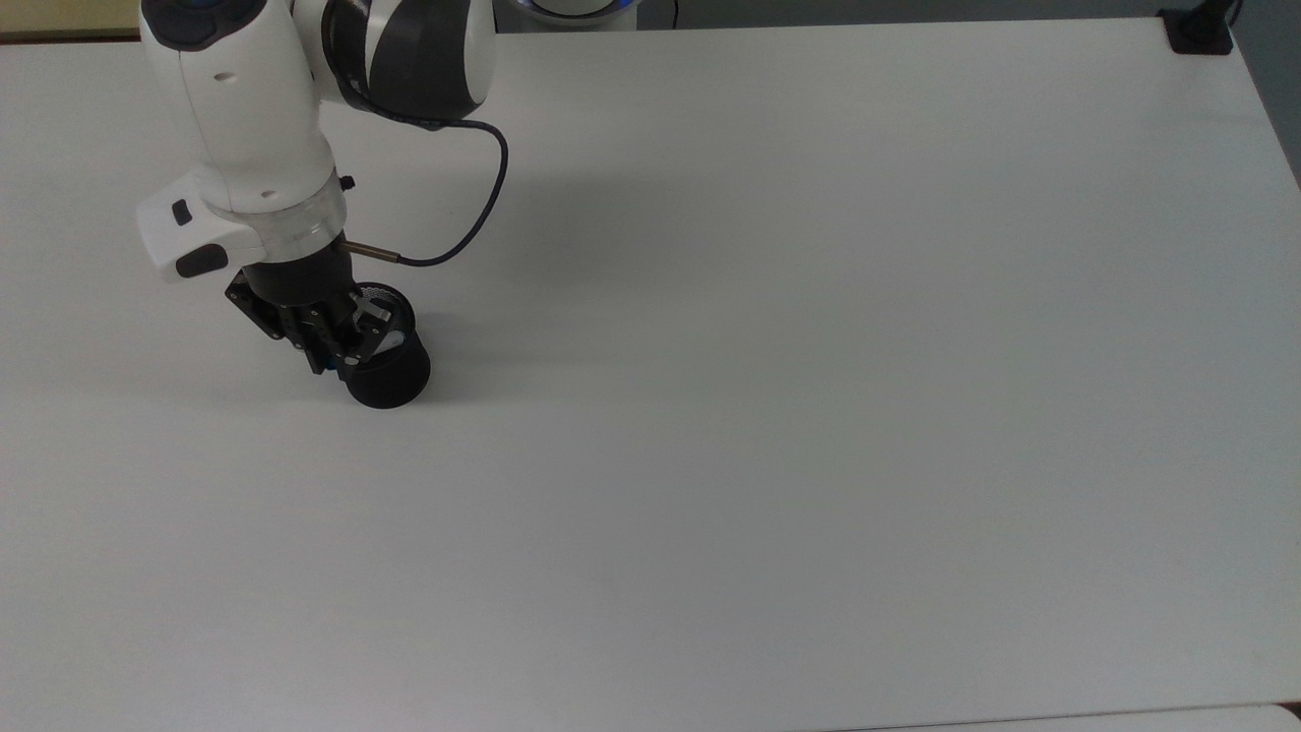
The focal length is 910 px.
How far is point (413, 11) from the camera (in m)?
0.549
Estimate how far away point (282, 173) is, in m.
0.555
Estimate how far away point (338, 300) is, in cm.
67.8
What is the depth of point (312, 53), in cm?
56.4
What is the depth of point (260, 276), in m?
0.632
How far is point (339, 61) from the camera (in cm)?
56.3
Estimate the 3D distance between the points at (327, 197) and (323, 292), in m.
0.086
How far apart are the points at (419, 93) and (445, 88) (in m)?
0.017
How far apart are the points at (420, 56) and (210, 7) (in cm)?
11.7
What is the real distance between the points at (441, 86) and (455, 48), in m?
0.025
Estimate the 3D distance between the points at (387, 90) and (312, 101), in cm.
4.8
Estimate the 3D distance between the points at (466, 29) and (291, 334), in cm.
30.6
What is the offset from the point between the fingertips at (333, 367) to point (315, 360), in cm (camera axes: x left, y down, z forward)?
1.0, -0.6, -1.5
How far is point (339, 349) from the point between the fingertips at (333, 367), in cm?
5.7
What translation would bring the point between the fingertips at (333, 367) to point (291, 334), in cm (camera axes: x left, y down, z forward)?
1.7, -2.6, -5.0
